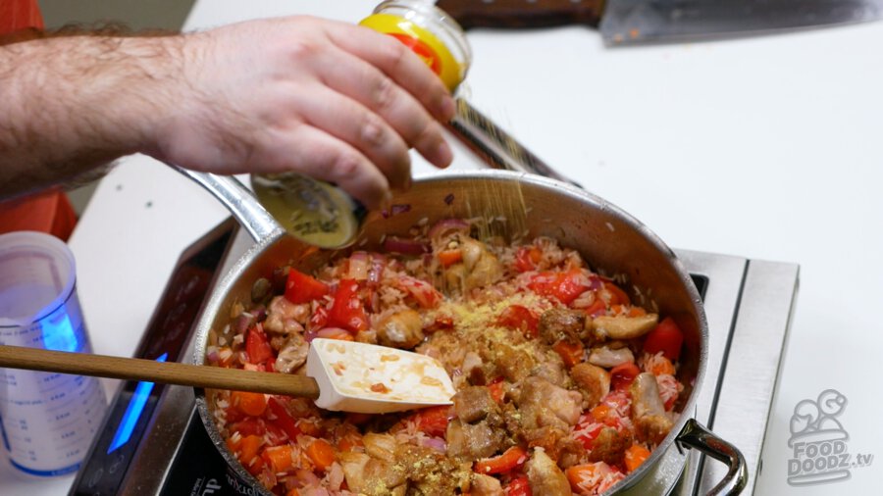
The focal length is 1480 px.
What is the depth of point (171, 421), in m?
0.887
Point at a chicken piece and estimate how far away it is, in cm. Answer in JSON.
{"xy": [649, 410], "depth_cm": 84.0}
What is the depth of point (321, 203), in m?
0.737
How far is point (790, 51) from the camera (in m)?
1.174
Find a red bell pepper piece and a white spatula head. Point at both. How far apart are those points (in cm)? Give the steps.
Red bell pepper piece: pixel (347, 308), depth ≈ 92.1 cm
White spatula head: pixel (375, 377), depth ≈ 86.1 cm
Difference across the image ≈ 4.3 cm
Depth difference = 92.1 − 86.1 = 6.0 cm
Straight-line distance = √(difference across the image² + depth difference²) = √(4.3² + 6.0²) = 7.4 cm
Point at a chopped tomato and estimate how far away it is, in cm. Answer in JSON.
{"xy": [560, 284], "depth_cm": 92.8}
